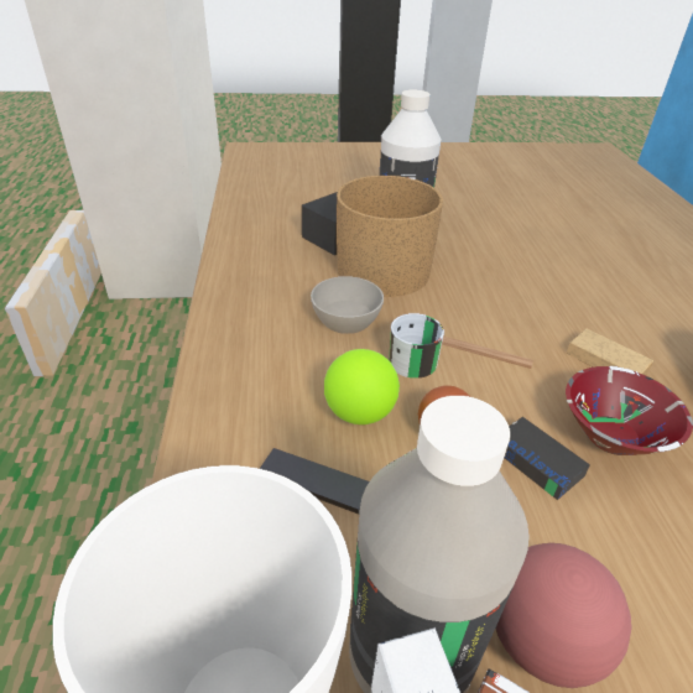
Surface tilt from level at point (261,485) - 87°
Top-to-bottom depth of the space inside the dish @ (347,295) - 2.2cm
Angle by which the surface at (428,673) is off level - 0°
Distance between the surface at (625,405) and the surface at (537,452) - 9.8cm
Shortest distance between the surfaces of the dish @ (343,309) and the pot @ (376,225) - 1.4cm
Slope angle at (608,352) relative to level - 1°
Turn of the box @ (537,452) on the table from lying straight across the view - 51°
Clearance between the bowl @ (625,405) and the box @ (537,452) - 1.7cm
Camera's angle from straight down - 51°
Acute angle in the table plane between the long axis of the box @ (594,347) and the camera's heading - 46°
